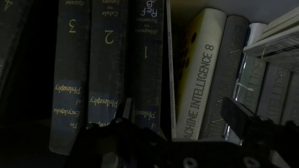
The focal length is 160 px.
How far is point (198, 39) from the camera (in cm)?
27.1
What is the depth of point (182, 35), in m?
0.379
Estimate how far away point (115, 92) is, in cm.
18.4
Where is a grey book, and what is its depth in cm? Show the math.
Pixel: (225, 70)
Opposite edges: (213, 75), (235, 80)
Size in the image = √((235 − 213)² + (80 − 75)²) = 23 px
True size ≈ 3.7 cm
Depth = focal length × true size ÷ size in the image = 160 × 3.7 ÷ 23 = 25.7 cm
